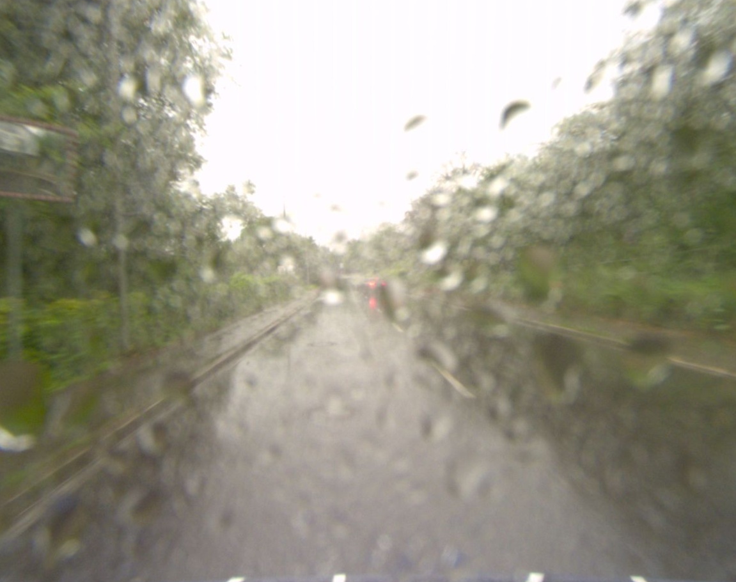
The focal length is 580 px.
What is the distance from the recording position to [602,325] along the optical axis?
1573 centimetres

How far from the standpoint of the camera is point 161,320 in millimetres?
12664

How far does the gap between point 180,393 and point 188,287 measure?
6321 mm

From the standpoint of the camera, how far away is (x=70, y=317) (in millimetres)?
8397

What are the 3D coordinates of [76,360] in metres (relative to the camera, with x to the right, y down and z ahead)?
(-4.19, 0.98, 8.12)

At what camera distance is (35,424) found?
21.0ft

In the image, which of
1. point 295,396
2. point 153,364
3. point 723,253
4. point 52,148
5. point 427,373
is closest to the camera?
point 52,148

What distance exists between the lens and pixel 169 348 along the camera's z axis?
12300mm

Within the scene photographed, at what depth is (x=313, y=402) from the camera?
7624 millimetres

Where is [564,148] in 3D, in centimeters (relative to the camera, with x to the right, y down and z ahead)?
(832, -613, 2528)

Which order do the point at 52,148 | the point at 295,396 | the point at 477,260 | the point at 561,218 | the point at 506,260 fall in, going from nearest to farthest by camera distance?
the point at 52,148, the point at 295,396, the point at 561,218, the point at 506,260, the point at 477,260

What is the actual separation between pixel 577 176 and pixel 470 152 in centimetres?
2278

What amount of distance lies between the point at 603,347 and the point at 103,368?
961 cm

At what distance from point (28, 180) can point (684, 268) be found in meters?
14.4

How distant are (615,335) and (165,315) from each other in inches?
400

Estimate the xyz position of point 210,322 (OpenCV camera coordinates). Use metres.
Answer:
(-4.68, 0.91, 16.83)

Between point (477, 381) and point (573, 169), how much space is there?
1706 cm

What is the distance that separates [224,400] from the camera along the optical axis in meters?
8.08

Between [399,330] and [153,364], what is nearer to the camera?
[153,364]

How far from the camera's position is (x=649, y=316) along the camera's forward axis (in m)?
13.4

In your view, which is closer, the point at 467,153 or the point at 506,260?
the point at 506,260

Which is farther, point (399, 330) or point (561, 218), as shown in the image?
point (561, 218)

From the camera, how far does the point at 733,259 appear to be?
13756 millimetres
